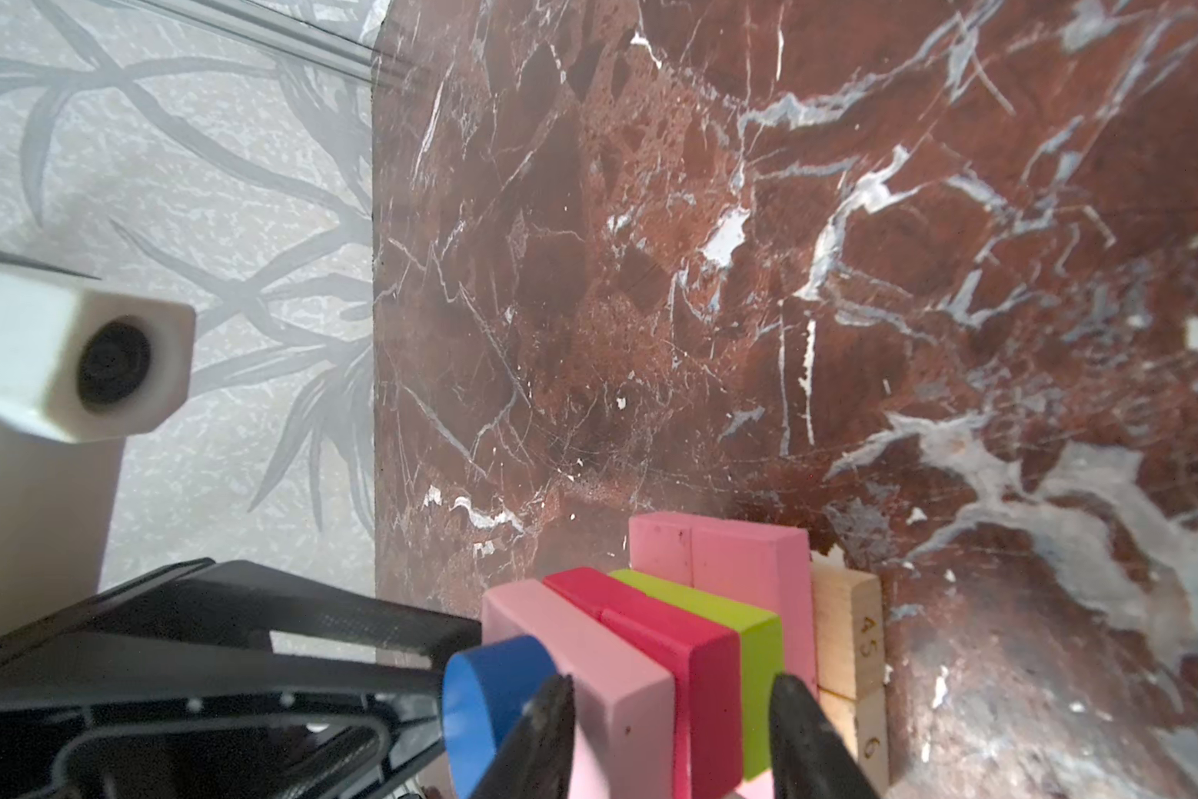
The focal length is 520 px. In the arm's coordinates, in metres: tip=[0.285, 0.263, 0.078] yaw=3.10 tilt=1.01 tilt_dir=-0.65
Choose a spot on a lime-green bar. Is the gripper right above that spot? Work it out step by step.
Lime-green bar: at (757, 624)
Where the gripper would land: (659, 699)
Gap right in the image ≈ -0.001 m
Gap up in the image ≈ 0.006 m
Image right, in the arm's axes = (cos(yaw), sin(yaw)) = (cos(3.10), sin(3.10)) = (-0.999, 0.042)
Image up, in the arm's axes = (-sin(yaw), cos(yaw)) = (-0.042, -0.999)
Move = gap right × image right + gap up × image up = -0.001 × (-0.999, 0.042) + 0.006 × (-0.042, -0.999) = (0.001, -0.006) m
New position = tip + move = (0.285, 0.263) + (0.001, -0.006) = (0.286, 0.257) m
Distance to move = √(0.001² + (-0.006)²) = 0.006 m
Lined up (within 0.02 m)? 0.006 < 0.02, so yes
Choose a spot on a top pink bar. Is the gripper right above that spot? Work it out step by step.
Top pink bar: at (747, 563)
Where the gripper would land: (659, 699)
Gap right in the image ≈ -0.013 m (as if seen from straight overhead; perspective puts the point's pixel right of the landing spot)
Gap up in the image ≈ 0.014 m
Image right, in the arm's axes = (cos(yaw), sin(yaw)) = (cos(3.10), sin(3.10)) = (-0.999, 0.042)
Image up, in the arm's axes = (-sin(yaw), cos(yaw)) = (-0.042, -0.999)
Move = gap right × image right + gap up × image up = -0.013 × (-0.999, 0.042) + 0.014 × (-0.042, -0.999) = (0.012, -0.015) m
New position = tip + move = (0.285, 0.263) + (0.012, -0.015) = (0.297, 0.248) m
Distance to move = √(0.012² + (-0.015)²) = 0.019 m
Lined up (within 0.02 m)? 0.019 < 0.02, so yes
